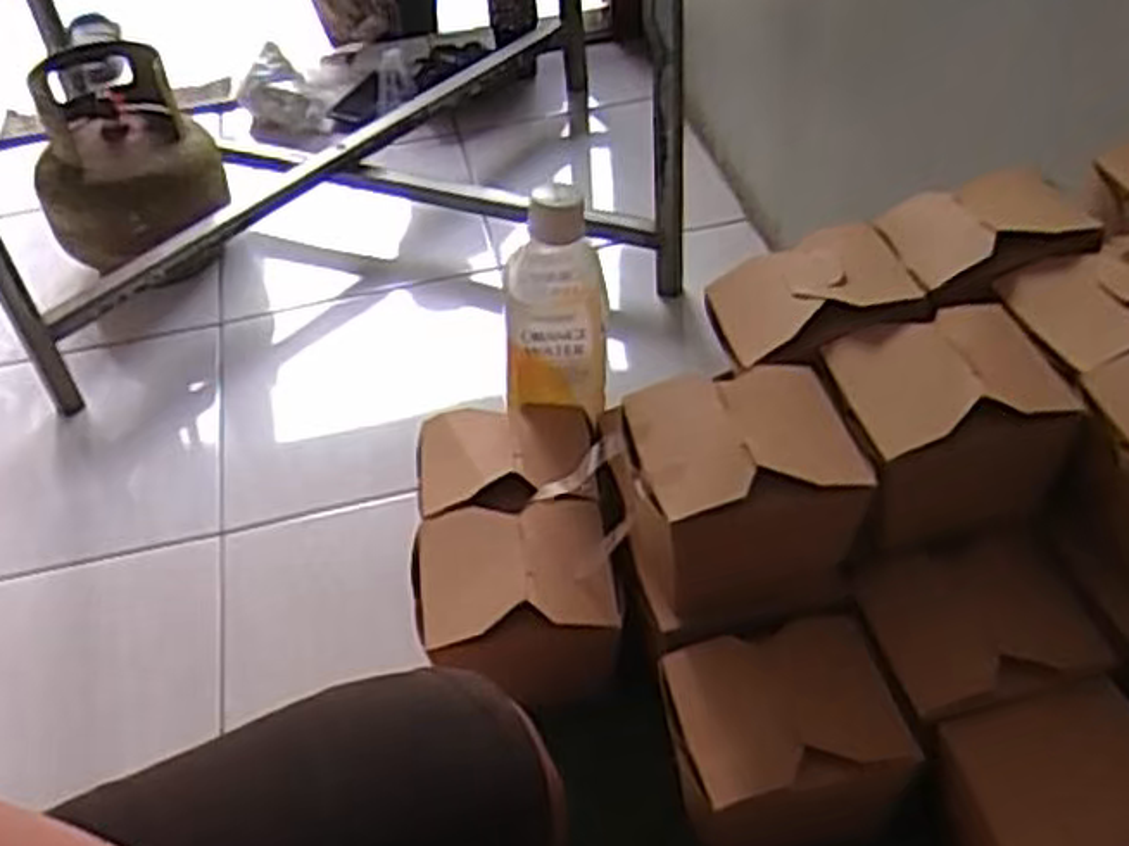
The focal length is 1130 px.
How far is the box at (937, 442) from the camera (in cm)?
54.2
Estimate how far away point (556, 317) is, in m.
0.61
